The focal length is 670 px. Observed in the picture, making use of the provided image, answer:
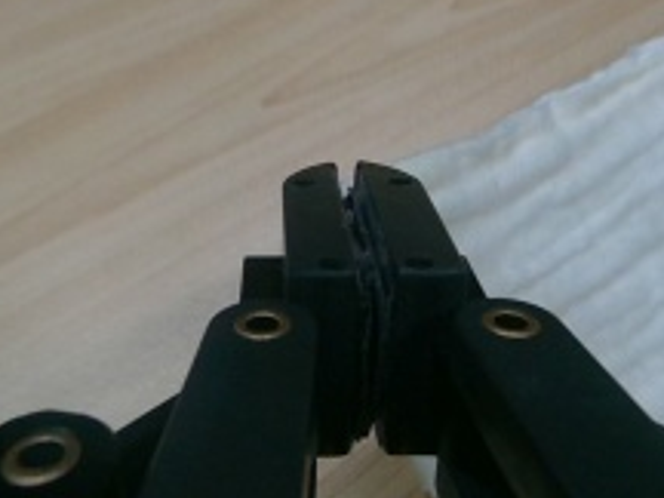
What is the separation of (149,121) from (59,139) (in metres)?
0.029

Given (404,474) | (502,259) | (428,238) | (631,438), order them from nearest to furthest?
(631,438) → (428,238) → (404,474) → (502,259)

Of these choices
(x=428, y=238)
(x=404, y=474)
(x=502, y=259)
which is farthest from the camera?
(x=502, y=259)

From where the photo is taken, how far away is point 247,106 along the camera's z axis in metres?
0.216

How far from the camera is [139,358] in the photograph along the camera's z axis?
17.8 centimetres

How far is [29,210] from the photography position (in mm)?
199

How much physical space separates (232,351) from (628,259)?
0.493ft

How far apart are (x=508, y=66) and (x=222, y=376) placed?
18.4 centimetres

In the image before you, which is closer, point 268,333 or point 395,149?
point 268,333

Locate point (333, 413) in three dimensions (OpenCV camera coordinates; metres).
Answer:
(0.000, 0.021, 0.087)

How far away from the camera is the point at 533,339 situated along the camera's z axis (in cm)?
7.3

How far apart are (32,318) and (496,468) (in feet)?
0.494

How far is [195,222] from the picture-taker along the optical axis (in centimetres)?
19.6

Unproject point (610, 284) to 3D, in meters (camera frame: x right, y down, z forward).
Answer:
(0.075, 0.009, 0.185)

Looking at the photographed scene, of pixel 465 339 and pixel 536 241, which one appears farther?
pixel 536 241

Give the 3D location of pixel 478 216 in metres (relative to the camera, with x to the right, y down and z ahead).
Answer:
(0.042, -0.009, 0.196)

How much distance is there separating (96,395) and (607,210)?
0.495 ft

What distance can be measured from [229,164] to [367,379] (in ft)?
0.425

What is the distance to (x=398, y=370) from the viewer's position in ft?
0.274

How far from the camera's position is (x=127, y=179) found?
203mm

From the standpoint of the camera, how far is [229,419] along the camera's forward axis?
6.1 centimetres

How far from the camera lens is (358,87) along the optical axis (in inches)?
8.58

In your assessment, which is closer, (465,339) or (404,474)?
(465,339)
